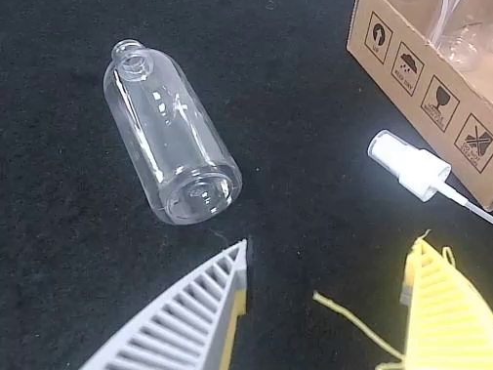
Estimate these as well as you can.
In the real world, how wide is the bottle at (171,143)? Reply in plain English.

Best guess: 1.7 inches.

